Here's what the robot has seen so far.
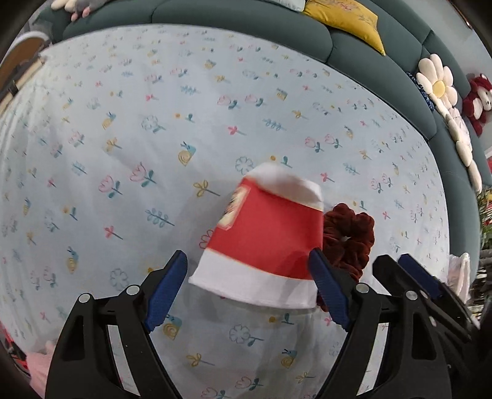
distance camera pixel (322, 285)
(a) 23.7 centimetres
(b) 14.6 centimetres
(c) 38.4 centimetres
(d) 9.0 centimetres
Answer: d
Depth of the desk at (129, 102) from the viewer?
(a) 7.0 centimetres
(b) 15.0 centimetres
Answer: b
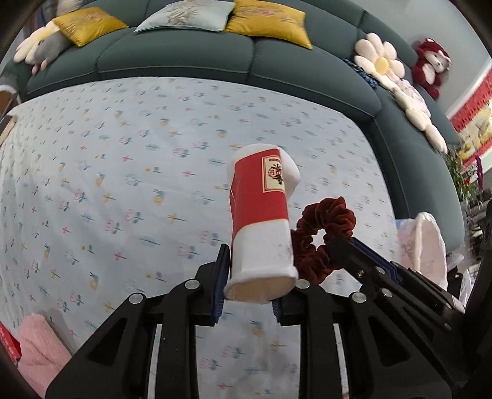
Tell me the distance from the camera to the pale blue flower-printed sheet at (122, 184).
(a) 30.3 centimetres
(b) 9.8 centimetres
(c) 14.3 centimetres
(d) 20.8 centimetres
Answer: d
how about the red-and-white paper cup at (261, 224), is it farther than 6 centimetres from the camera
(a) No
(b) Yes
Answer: b
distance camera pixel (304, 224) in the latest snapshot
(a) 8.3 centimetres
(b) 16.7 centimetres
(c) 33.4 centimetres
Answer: b
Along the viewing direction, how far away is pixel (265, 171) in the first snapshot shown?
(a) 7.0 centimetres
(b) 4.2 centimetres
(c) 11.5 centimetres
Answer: c
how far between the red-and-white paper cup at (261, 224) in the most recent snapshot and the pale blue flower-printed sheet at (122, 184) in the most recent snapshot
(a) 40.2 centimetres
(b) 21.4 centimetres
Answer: b
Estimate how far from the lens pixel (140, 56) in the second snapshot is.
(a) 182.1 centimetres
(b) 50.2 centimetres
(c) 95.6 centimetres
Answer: b
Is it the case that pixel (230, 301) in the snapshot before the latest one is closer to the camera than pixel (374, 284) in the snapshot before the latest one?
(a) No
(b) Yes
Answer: b
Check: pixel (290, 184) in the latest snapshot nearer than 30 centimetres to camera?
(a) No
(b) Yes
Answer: b
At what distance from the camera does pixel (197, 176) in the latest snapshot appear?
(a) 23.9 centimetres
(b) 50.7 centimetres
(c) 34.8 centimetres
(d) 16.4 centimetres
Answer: a
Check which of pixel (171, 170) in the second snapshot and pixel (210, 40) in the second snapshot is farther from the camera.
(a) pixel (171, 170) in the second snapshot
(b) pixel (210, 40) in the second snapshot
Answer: b
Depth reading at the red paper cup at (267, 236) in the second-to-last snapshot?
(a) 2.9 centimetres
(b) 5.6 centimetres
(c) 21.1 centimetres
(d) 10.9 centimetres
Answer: d
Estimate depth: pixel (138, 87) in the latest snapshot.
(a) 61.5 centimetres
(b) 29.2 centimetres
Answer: b
